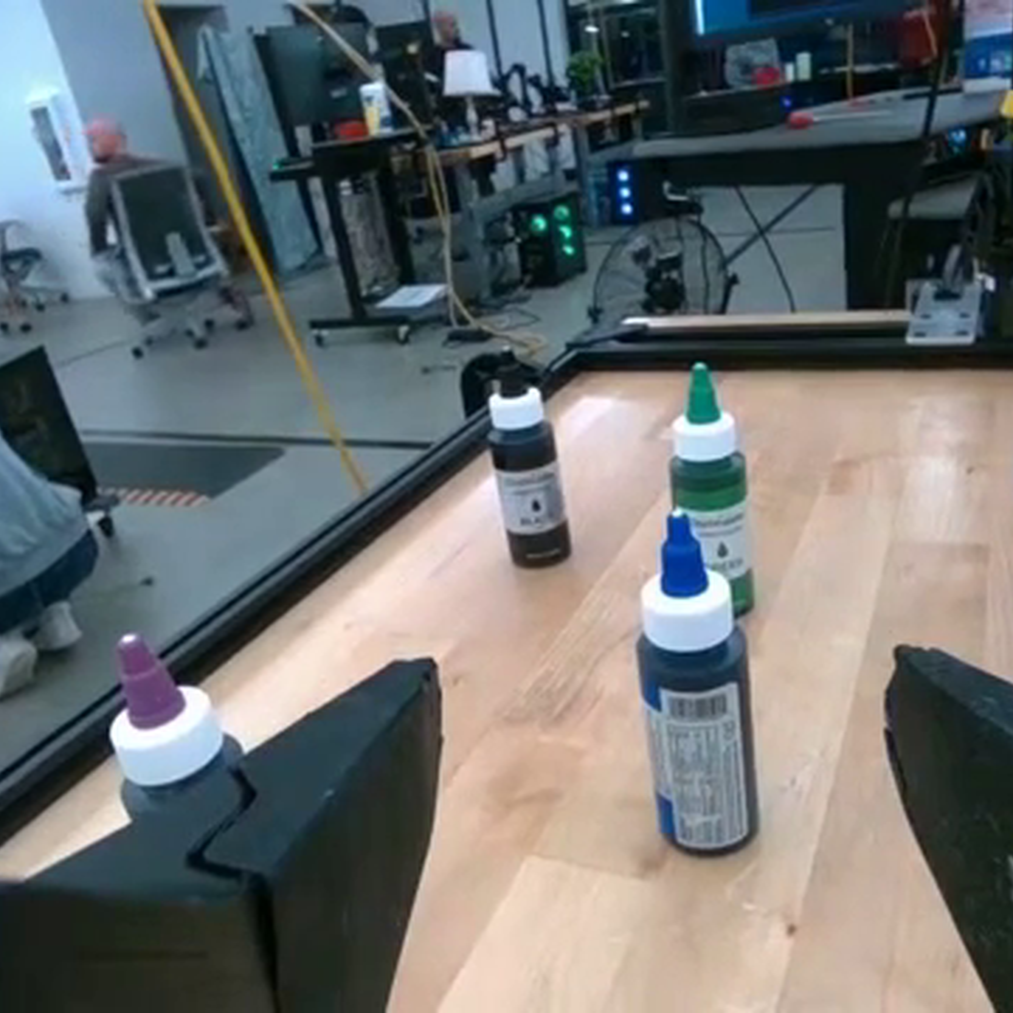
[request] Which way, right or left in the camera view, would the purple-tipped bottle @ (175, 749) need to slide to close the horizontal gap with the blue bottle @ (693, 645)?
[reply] right
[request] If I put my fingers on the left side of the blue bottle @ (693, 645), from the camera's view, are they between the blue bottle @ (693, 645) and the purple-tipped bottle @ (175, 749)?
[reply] yes
